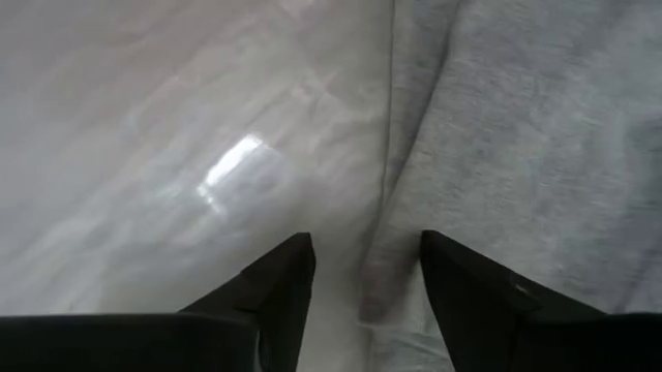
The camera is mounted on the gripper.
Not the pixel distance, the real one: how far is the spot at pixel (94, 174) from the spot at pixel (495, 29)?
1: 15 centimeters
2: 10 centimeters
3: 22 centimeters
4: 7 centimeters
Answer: 1
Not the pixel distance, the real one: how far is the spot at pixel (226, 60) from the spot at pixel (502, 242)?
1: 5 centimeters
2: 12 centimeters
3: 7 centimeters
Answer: 2
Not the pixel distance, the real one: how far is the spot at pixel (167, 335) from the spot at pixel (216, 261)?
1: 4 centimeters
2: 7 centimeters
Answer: 2
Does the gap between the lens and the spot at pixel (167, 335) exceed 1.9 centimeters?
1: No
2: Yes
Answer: 2
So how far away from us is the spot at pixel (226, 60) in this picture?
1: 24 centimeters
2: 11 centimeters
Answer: 2
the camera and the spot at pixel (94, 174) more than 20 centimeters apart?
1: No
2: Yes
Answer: 1
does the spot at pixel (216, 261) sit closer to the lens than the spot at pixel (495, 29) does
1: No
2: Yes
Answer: 2
